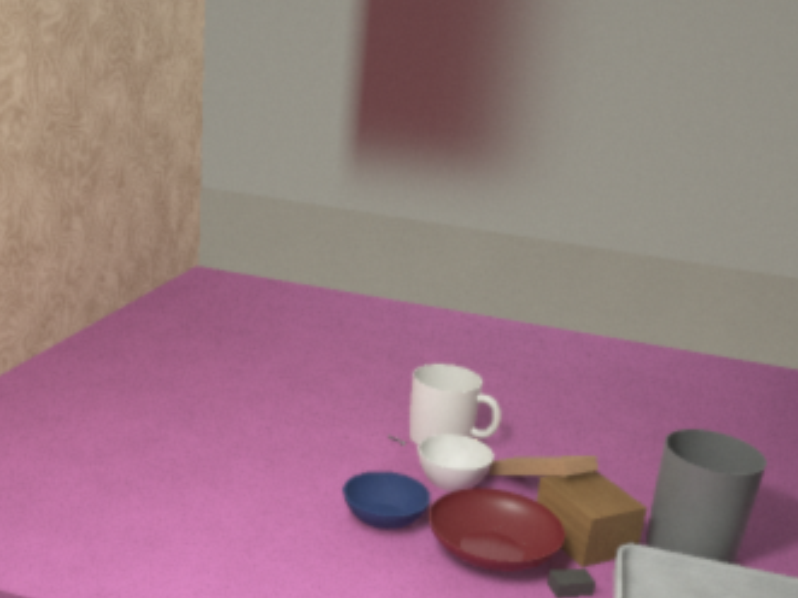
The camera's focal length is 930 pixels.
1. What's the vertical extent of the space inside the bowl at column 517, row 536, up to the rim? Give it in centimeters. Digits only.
3.5
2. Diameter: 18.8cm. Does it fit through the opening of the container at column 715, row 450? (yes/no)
no
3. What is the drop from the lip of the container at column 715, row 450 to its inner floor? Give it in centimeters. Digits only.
12.2
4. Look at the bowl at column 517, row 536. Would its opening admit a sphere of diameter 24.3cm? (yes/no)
no
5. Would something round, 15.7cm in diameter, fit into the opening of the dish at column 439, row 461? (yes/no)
no
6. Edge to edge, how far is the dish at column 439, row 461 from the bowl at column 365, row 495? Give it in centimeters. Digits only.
4.0
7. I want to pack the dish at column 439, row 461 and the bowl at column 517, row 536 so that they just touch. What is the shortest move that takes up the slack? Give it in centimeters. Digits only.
3.8
